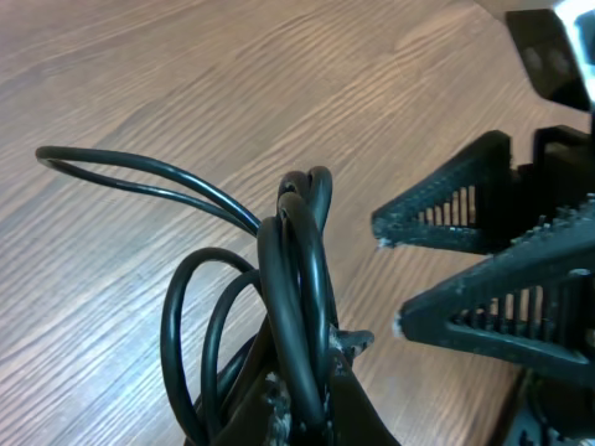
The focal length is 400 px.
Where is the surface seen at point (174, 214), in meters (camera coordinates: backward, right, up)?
(-0.394, -0.118, 0.008)

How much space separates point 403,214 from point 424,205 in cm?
1.1

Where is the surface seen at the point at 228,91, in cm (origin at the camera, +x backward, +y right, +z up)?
(-47.4, -8.0, 15.4)

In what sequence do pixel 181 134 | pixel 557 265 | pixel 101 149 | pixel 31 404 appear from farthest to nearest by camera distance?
pixel 181 134, pixel 101 149, pixel 31 404, pixel 557 265

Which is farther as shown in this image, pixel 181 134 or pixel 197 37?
pixel 197 37

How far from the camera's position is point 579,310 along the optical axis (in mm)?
128

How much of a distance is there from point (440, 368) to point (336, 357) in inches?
14.22

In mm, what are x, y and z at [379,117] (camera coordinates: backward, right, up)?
(-521, 108, 138)

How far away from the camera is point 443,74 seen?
59.1cm

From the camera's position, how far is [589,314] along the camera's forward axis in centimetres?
12.5

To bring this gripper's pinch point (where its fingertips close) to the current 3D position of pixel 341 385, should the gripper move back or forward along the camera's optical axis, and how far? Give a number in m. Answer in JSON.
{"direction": "back", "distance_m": 0.024}

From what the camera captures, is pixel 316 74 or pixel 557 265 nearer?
pixel 557 265

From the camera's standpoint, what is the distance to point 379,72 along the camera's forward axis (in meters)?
0.557

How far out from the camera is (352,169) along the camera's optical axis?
1.549 ft

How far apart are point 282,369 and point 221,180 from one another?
36.0cm

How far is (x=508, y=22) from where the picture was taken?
0.506ft

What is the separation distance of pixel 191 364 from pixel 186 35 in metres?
0.381

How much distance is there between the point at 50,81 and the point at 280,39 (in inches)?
10.82

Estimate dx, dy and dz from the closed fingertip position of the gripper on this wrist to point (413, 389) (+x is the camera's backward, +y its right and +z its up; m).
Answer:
(-0.286, 0.108, -0.126)

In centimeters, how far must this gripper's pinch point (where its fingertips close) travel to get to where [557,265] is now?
8.1

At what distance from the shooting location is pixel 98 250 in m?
0.361

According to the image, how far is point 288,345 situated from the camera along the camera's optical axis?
0.076 meters

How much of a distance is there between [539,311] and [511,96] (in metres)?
0.591

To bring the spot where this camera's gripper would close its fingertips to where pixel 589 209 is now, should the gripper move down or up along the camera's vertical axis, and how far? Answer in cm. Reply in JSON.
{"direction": "up", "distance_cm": 3.8}

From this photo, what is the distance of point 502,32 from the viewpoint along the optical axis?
0.684 meters

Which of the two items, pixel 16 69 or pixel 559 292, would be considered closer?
pixel 559 292

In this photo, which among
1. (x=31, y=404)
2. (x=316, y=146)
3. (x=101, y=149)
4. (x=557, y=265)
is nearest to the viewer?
(x=557, y=265)
